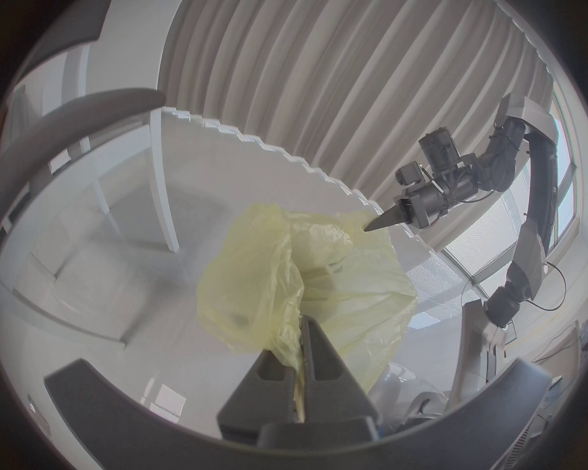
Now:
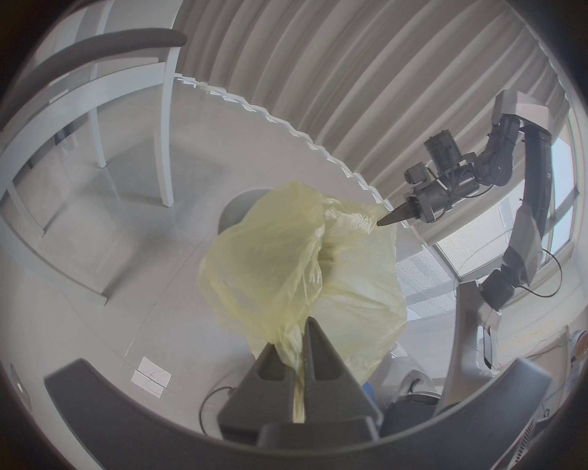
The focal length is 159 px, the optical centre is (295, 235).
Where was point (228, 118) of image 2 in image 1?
[224, 152]
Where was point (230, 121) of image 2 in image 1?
[226, 155]
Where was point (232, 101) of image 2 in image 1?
[227, 132]
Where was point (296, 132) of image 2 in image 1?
[292, 157]
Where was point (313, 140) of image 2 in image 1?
[309, 163]
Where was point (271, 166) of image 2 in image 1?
[271, 198]
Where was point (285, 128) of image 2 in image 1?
[281, 154]
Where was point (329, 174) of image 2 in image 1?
[329, 195]
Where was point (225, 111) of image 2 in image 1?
[221, 144]
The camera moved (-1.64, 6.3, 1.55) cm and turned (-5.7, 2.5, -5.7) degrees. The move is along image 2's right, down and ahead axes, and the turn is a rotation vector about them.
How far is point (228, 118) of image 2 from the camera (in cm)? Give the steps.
Match in image 1: (224, 152)
Lens distortion: too large to triangulate
Depth by eye ≈ 83.7 cm
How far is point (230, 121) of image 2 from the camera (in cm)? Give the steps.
Match in image 1: (226, 155)
Lens distortion: too large to triangulate
Depth by eye ≈ 82.6 cm
